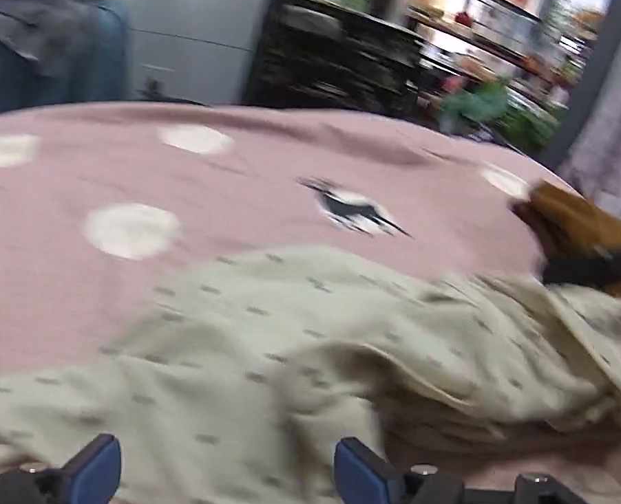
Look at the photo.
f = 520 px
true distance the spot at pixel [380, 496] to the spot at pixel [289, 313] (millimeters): 164
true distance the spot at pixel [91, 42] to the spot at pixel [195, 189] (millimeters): 638
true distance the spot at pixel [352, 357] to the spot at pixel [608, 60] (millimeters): 1961
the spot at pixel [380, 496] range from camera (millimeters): 101
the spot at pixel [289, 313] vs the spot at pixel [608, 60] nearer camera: spot at pixel [289, 313]
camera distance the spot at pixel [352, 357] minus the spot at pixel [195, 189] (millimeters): -204
